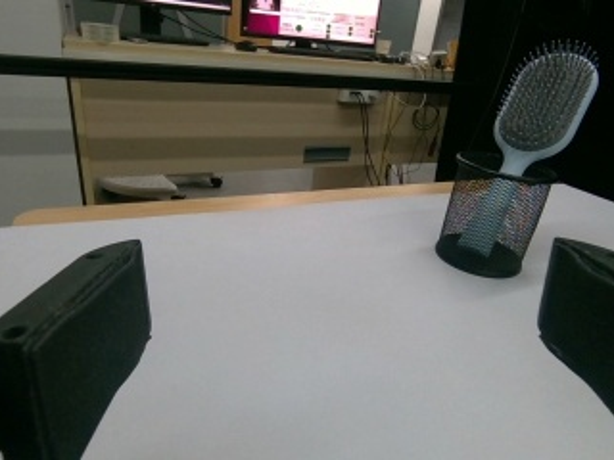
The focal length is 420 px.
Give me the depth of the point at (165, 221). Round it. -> Depth: 43 centimeters.
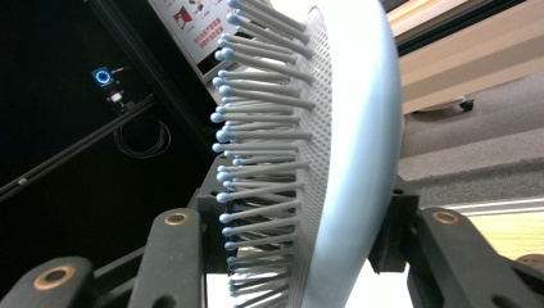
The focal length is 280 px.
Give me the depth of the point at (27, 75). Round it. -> Depth: 106 centimeters.
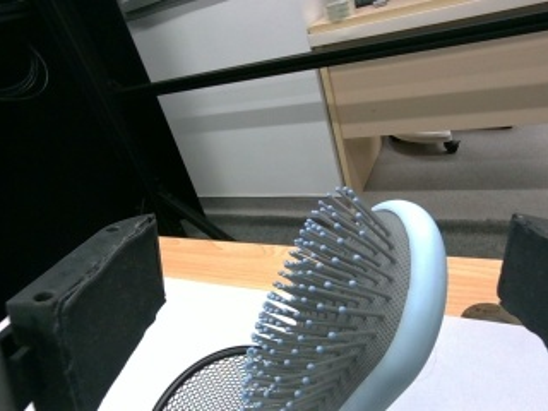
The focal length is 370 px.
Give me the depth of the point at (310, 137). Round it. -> Depth: 143 centimeters.
